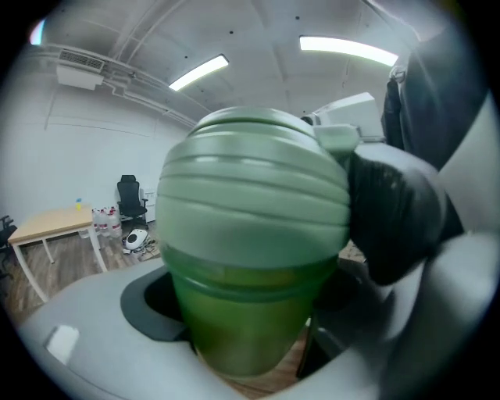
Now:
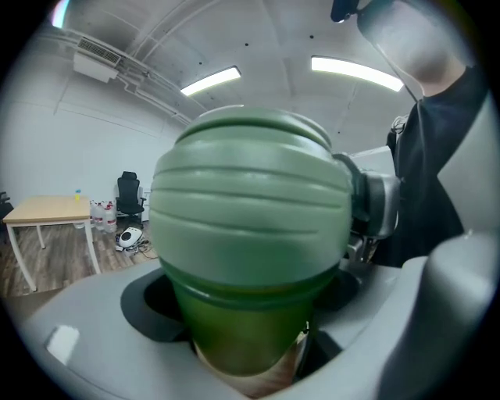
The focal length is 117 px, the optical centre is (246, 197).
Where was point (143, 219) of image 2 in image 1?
[148, 219]
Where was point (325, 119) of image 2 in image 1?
[320, 100]
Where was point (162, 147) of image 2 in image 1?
[157, 146]
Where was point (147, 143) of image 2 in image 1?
[141, 144]
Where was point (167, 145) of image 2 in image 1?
[162, 144]
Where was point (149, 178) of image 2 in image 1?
[150, 177]
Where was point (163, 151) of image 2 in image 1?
[159, 150]
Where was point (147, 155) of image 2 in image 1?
[143, 155]
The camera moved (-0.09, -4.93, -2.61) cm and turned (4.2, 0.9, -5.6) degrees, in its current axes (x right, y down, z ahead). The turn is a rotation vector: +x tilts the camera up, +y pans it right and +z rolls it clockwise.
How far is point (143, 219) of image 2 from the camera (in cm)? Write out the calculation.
In image 1: (148, 219)
Lens distortion: too large to triangulate
Estimated depth ≈ 236.5 cm
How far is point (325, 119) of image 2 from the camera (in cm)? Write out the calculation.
In image 1: (320, 100)
Lens distortion: too large to triangulate
Estimated depth ≈ 280.9 cm
